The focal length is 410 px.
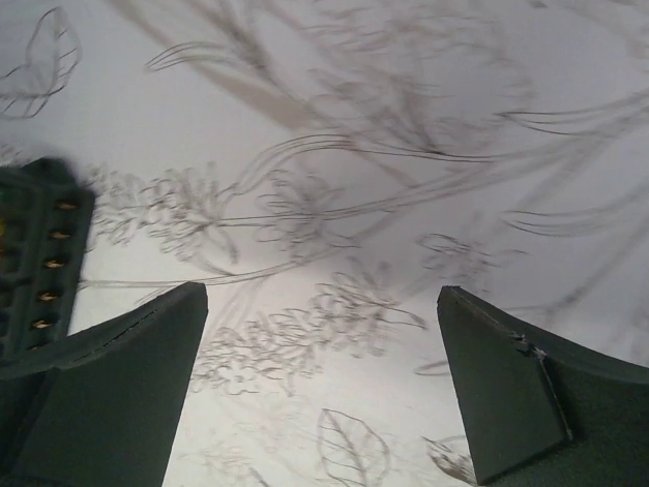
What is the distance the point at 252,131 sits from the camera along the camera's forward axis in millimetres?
195

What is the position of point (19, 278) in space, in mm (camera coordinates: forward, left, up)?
(189, 142, -16)

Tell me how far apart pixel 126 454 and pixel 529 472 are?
0.291ft

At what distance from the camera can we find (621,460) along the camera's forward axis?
0.06m

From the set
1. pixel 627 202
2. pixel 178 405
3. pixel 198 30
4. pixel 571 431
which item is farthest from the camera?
pixel 198 30

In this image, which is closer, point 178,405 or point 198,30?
point 178,405

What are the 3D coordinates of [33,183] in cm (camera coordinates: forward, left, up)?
(18.3, 13.1, 2.7)

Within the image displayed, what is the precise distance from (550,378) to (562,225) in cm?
12.3

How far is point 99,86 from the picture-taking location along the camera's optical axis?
0.20m

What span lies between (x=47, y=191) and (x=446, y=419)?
0.21 m

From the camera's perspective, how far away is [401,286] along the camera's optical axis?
0.19 m

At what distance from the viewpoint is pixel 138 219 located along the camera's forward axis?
0.21 meters

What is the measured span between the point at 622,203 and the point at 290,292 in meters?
0.15

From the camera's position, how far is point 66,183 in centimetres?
20.4

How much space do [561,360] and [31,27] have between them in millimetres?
270

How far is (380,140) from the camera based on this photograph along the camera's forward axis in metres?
0.19

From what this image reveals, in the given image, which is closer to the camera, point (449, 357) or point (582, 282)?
point (449, 357)

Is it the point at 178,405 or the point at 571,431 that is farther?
the point at 178,405

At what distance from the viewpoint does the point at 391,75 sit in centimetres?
18.3

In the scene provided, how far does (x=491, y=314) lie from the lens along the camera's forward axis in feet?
0.36

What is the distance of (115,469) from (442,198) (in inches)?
6.10

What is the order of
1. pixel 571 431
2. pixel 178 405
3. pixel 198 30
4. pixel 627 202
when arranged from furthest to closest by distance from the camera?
pixel 198 30
pixel 627 202
pixel 178 405
pixel 571 431

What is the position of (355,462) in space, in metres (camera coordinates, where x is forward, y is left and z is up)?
(0.201, -0.015, -0.109)
